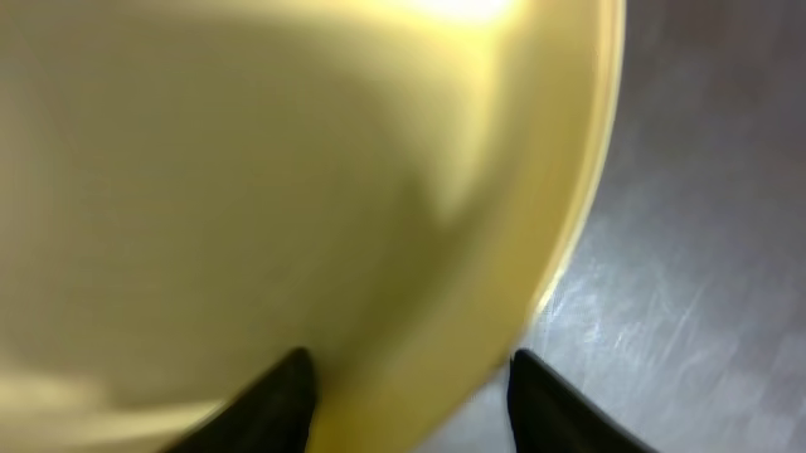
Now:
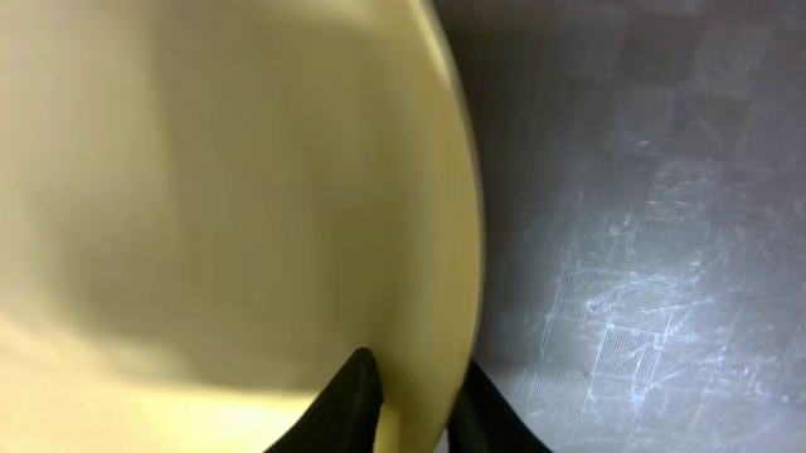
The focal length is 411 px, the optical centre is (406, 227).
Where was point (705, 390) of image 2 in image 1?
[589, 360]
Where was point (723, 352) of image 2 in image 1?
[599, 324]
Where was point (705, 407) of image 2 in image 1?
[591, 374]
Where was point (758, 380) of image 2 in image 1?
[630, 344]
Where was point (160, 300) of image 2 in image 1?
[43, 341]
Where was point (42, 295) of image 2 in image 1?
out of view
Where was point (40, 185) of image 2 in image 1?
out of view
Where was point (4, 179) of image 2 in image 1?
out of view
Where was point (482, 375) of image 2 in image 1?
on the gripper
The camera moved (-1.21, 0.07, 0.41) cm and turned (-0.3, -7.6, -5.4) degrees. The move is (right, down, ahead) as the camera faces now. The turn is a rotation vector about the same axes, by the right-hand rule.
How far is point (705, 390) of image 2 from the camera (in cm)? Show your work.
Same point in image 1: (589, 360)
Lens distortion: small
Corrected for the turn = (589, 360) rotated by (0.3, 7.6, 5.4) degrees = (644, 387)
Disparity in x = 644 - 705 = -61 px
Pixels from centre = 644 - 406 = 238 px
Depth = (focal length × move right - pixels from centre × move ahead) / disparity = (411 × (-1.21) - 238 × 0.41) / (-61) = (-497.31 - 97.58) / (-61) = -594.89 / (-61) = 9.8 cm
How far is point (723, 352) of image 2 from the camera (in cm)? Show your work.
Same point in image 1: (599, 324)
Lens distortion: small
Corrected for the turn = (599, 324) rotated by (0.3, 7.6, 5.4) degrees = (659, 351)
Disparity in x = 659 - 723 = -64 px
Pixels from centre = 659 - 406 = 253 px
Depth = (focal length × move right - pixels from centre × move ahead) / disparity = (411 × (-1.21) - 253 × 0.41) / (-64) = (-497.31 - 103.73) / (-64) = -601.04 / (-64) = 9.4 cm
